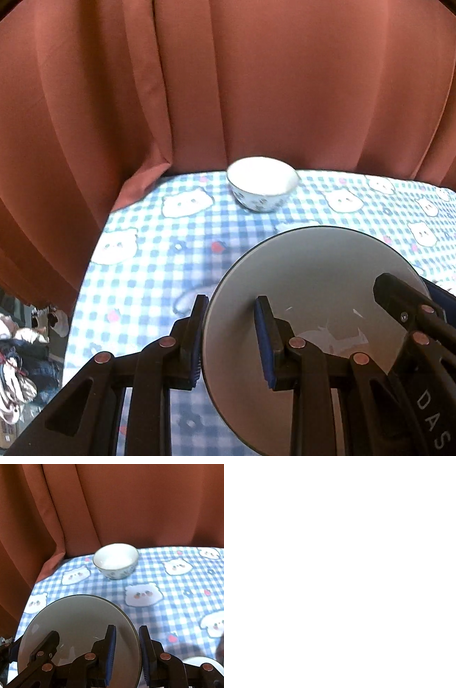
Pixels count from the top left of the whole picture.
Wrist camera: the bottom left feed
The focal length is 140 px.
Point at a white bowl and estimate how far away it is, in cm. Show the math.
Location: (115, 561)
Endpoints: (92, 561), (138, 561)
Apparent size = 138 - 92 = 46 px
Physical size ≈ 12.2 cm
Distance = focal length × physical size / apparent size = 140 × 12.2 / 46 = 37.1 cm
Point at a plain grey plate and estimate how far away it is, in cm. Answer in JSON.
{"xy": [73, 634], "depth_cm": 13.6}
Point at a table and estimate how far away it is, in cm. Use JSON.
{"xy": [207, 584], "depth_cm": 37.2}
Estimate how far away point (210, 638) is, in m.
0.270
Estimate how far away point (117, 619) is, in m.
0.117
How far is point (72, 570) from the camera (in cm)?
45.2
